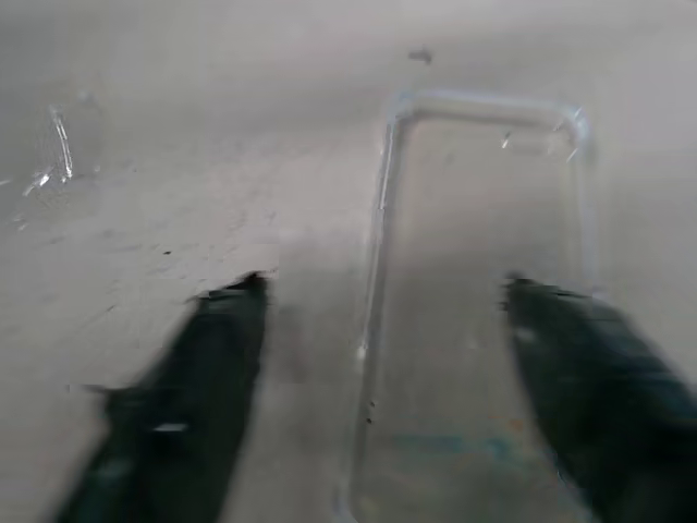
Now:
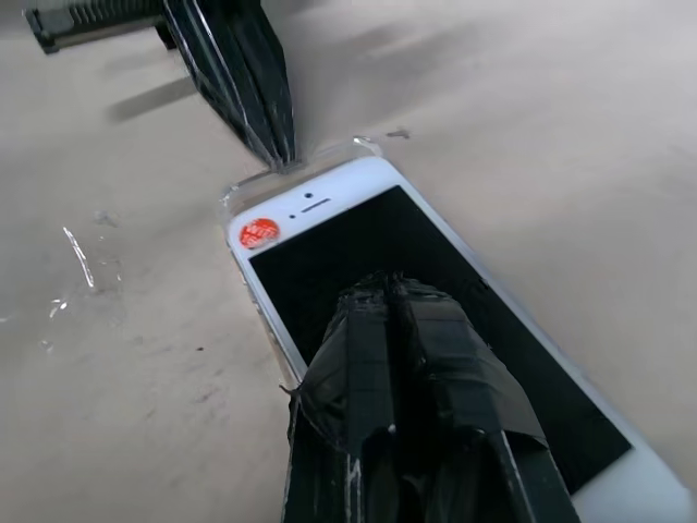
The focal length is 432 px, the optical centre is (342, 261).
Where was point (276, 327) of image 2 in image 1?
moved
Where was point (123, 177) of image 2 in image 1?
[116, 56]
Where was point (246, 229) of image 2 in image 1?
moved
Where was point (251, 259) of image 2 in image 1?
moved
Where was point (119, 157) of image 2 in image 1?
[114, 32]
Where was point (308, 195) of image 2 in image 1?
moved
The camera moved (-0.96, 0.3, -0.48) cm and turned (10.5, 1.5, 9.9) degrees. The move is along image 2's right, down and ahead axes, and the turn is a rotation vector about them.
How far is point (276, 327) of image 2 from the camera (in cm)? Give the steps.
In image 1: it moved, so can't triangulate
Depth ≈ 12.0 cm
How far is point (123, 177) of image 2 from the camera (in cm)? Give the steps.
In image 1: (116, 56)
Lens distortion: small
Without the rotation = (116, 56) rotated by (-10.5, -1.5, -9.9) degrees = (91, 183)
Disparity in x = 91 - 123 = -32 px
Pixels from centre = 91 - 342 = -251 px
Depth = (focal length * move right - pixels from centre * move ahead) / disparity = (432 * (-0.96) - (-251) * (-0.48)) / (-32) = (-414.72 - 120.48) / (-32) = -535.2 / (-32) = 16.7 cm
